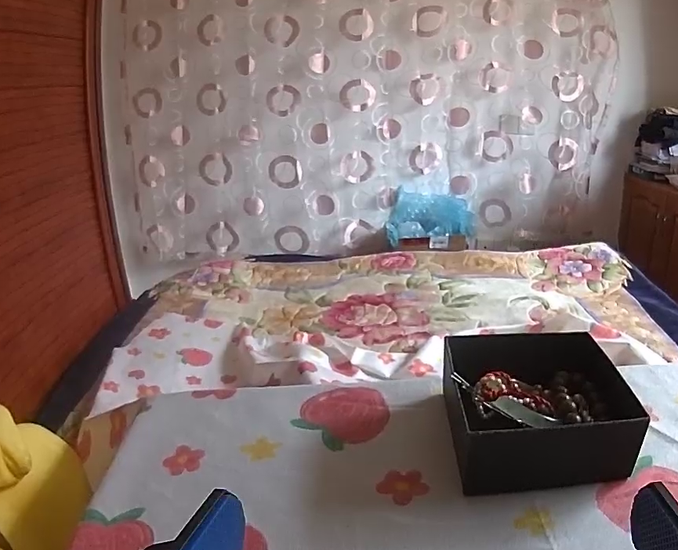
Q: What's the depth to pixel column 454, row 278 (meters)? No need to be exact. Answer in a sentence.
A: The camera is separated from pixel column 454, row 278 by 1.36 meters.
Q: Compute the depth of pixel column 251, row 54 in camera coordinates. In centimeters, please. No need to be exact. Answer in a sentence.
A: Relative to the camera, pixel column 251, row 54 sits at a depth of 195 centimeters.
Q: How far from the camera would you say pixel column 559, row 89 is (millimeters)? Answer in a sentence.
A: Relative to the camera, pixel column 559, row 89 sits at a depth of 1909 millimeters.
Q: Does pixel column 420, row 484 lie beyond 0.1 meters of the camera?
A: Yes.
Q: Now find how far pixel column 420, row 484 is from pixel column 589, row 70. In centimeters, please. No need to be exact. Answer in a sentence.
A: The Euclidean distance from pixel column 589, row 70 to pixel column 420, row 484 measures 219 centimeters.
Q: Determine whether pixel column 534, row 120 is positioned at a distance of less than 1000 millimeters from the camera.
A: No.
